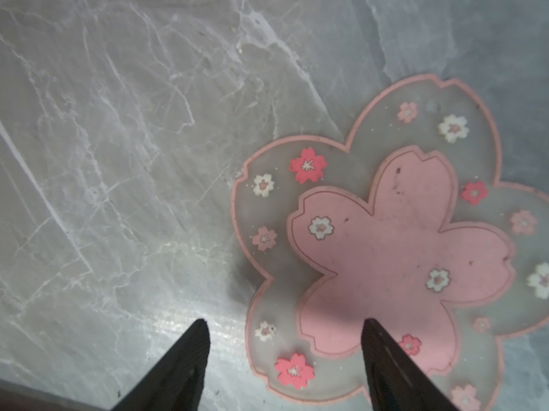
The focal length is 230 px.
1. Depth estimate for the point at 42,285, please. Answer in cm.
Somewhere near 12.4 cm.
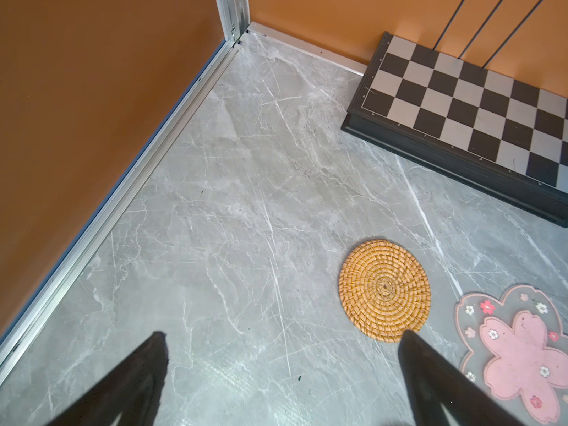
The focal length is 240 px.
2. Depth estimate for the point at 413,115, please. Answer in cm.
Somewhere near 31.9 cm.
